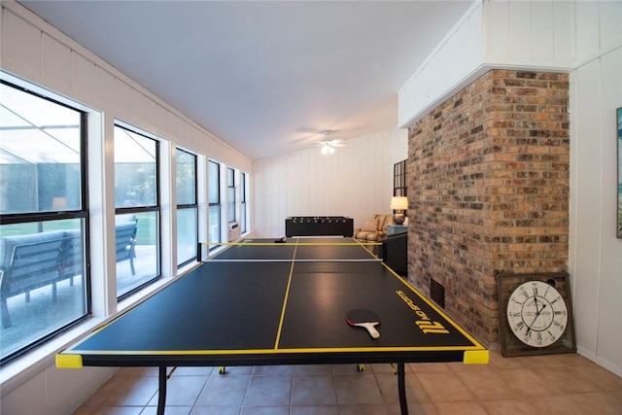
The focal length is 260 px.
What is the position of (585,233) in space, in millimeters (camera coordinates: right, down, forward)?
(2242, 214, 2143)

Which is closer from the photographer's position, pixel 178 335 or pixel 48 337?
pixel 178 335

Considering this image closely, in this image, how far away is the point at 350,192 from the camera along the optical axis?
26.1 feet

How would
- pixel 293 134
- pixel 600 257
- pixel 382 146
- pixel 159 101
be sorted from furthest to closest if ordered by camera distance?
pixel 382 146 > pixel 293 134 > pixel 159 101 > pixel 600 257

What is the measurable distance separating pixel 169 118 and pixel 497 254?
3.55 m

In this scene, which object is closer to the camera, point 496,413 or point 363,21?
point 496,413

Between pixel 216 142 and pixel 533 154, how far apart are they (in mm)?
4388

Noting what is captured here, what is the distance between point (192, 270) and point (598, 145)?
339 cm

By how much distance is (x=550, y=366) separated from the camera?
207 cm

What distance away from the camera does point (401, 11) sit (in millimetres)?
2021

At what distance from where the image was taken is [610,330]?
197cm

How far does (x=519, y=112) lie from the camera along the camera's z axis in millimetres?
2191

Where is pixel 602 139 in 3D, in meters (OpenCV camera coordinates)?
(2.25, -0.53, 2.03)

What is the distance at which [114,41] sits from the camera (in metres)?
1.78

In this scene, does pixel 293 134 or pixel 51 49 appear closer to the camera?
pixel 51 49

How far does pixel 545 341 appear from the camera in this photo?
2191 mm

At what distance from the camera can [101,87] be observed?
1.96 m

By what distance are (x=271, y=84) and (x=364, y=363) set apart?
2.75 m

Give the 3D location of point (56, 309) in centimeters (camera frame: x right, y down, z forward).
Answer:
(-176, 71, 182)

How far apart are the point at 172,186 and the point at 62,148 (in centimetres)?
121

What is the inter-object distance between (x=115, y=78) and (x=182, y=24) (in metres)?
0.80

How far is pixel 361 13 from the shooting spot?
1.96m

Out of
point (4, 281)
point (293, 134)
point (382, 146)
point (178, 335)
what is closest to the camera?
point (178, 335)
